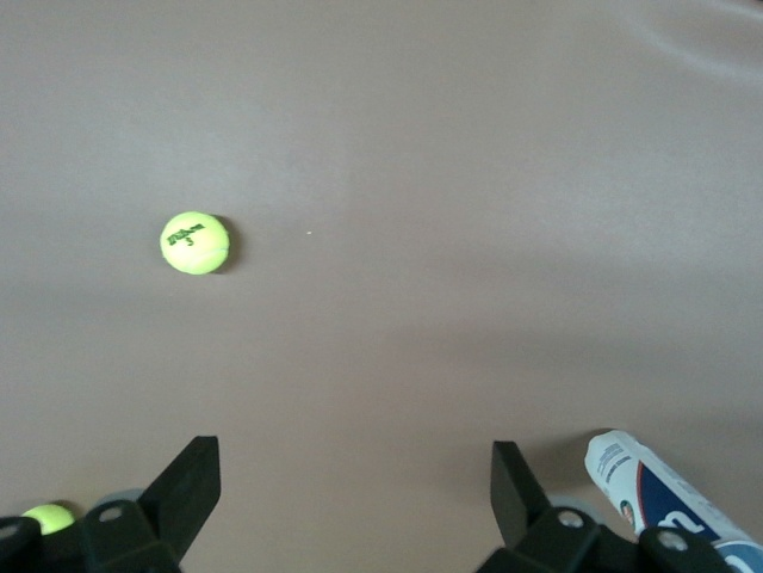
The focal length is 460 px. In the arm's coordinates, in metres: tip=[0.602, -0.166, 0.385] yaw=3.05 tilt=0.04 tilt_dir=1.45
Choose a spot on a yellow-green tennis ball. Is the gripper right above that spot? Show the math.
Yellow-green tennis ball: pixel (194, 239)
Where the gripper would land: (377, 303)
Error right in the image ≈ -0.187 m
Error up in the image ≈ 0.080 m
Image right, in the arm's axes = (cos(yaw), sin(yaw)) = (cos(3.05), sin(3.05)) = (-0.996, 0.091)
Image up, in the arm's axes = (-sin(yaw), cos(yaw)) = (-0.091, -0.996)
Move = error right · image right + error up · image up = -0.187 · (-0.996, 0.091) + 0.080 · (-0.091, -0.996) = (0.179, -0.097) m
Target = tip + move = (0.602, -0.166) + (0.179, -0.097) = (0.781, -0.263) m
Length of the move = √(0.179² + (-0.097)²) = 0.204 m
Lined up (within 0.02 m)? 0.204 ≥ 0.02, so no
